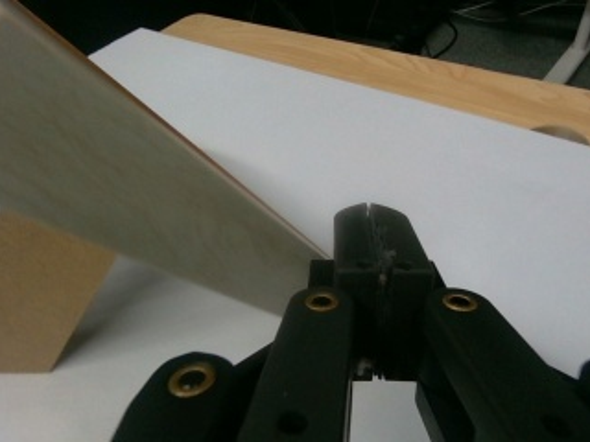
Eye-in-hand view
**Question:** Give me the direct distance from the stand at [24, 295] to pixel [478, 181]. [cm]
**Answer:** 27.0 centimeters

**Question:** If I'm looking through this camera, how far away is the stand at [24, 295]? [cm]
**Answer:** 20.3 centimeters

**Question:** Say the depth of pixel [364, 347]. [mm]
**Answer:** 81 millimeters

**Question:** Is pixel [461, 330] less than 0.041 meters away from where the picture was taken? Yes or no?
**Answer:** no

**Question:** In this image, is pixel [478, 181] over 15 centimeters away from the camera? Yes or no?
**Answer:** yes

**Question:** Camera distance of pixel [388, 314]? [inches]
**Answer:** 3.1 inches

